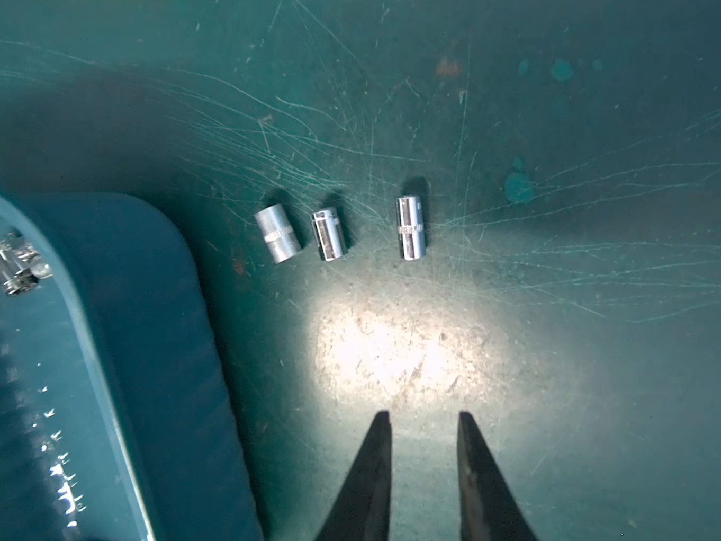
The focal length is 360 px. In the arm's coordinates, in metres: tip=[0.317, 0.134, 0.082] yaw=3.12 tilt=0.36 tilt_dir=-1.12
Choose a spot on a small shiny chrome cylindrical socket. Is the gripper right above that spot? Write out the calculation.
Small shiny chrome cylindrical socket: at (276, 229)
Spot straight below the gripper: (441, 337)
Error right in the image ≈ -0.074 m
Error up in the image ≈ 0.046 m
Image right, in the arm's axes = (cos(yaw), sin(yaw)) = (cos(3.12), sin(3.12)) = (-1.000, 0.022)
Image up, in the arm's axes = (-sin(yaw), cos(yaw)) = (-0.022, -1.000)
Move = error right × image right + error up × image up = -0.074 × (-1.000, 0.022) + 0.046 × (-0.022, -1.000) = (0.073, -0.048) m
Goal = tip + move = (0.317, 0.134) + (0.073, -0.048) = (0.390, 0.086) m
Length of the move = √(0.073² + (-0.048)²) = 0.087 m
Lined up (within 0.02 m)? 0.087 ≥ 0.02, so no
